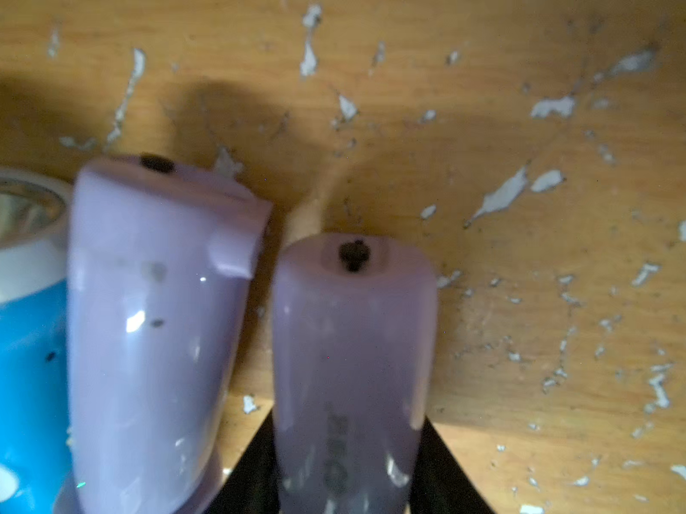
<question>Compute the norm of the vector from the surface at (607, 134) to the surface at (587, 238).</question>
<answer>about 0.9 inches</answer>
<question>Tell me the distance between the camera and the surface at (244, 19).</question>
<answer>about 2.6 inches</answer>
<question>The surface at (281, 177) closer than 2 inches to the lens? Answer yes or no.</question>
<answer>no</answer>
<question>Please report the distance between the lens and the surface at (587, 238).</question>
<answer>about 3.0 inches</answer>
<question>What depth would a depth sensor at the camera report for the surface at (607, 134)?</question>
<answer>about 2.7 inches</answer>
